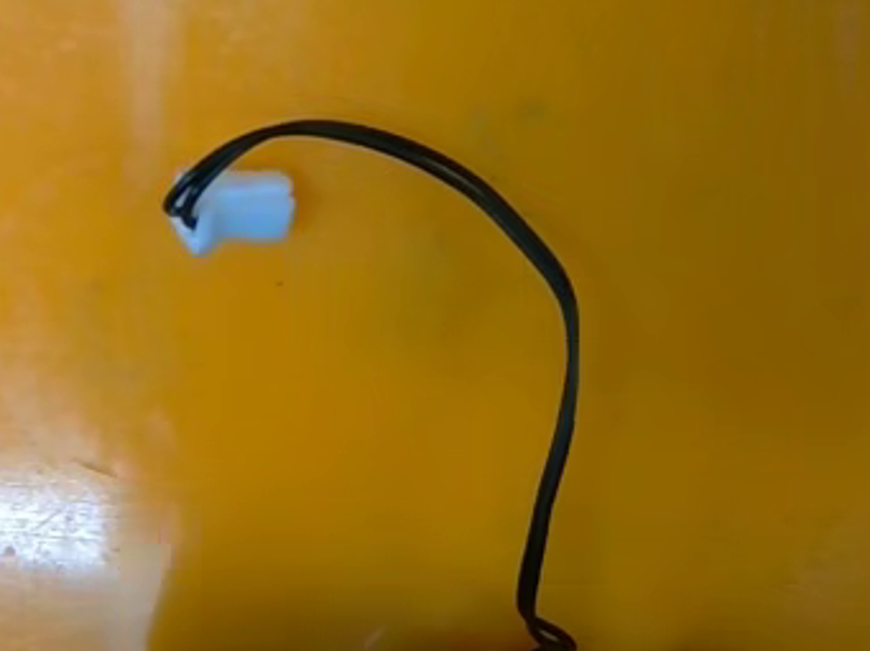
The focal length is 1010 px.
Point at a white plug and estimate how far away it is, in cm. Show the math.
Pixel: (233, 202)
Endpoints: (171, 220), (292, 198)
Span in pixels = √((292 − 171)² + (220 − 198)²) = 123 px
True span ≈ 1.0 cm
Distance = focal length × true span ÷ span in pixels = 1010 × 1.0 ÷ 123 = 8.2 cm
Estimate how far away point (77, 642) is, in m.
0.100
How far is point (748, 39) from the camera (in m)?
0.080
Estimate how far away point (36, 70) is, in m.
0.080
